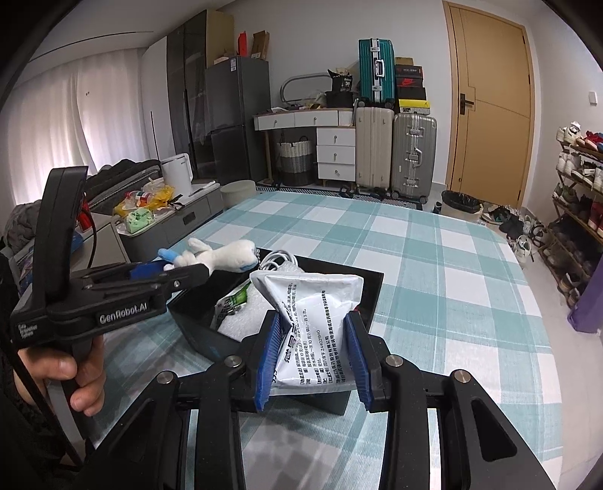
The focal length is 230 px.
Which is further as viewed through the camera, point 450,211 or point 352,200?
point 450,211

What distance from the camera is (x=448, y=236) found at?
1.371 ft

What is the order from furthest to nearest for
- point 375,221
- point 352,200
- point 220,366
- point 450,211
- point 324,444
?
point 450,211 → point 352,200 → point 375,221 → point 324,444 → point 220,366

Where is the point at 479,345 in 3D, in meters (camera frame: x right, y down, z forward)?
(0.197, 0.100, 0.209)

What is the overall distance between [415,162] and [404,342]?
171.0 centimetres

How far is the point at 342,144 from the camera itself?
1.74 m

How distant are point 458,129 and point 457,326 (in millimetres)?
2217

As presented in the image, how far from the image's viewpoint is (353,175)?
1.86 m

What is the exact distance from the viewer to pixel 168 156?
252.6cm

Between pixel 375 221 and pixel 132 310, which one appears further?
pixel 375 221

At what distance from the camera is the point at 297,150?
75.29 inches

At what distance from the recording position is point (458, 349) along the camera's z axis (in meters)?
0.21

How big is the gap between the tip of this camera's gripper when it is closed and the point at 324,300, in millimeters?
15

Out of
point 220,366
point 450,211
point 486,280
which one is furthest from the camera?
point 450,211

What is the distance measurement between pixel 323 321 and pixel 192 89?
298.7 centimetres

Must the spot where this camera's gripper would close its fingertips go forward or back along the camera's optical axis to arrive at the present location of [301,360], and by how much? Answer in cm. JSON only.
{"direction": "back", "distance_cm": 2.4}

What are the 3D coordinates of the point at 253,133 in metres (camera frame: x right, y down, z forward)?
(-0.596, -1.279, 2.009)

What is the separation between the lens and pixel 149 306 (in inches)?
4.59

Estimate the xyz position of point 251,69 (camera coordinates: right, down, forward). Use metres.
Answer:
(-0.613, -1.921, 1.659)

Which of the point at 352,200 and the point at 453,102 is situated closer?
the point at 352,200

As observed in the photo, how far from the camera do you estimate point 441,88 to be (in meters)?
1.42

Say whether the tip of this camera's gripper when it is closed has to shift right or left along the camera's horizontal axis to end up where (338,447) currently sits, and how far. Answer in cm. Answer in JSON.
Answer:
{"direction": "right", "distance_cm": 1.9}

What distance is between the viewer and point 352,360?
96 mm

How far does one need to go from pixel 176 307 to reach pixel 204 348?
0.05 metres

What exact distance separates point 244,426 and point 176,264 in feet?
0.52

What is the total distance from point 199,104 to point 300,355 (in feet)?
9.47

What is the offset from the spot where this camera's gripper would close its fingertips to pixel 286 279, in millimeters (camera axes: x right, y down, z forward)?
(-16, -26, 2)
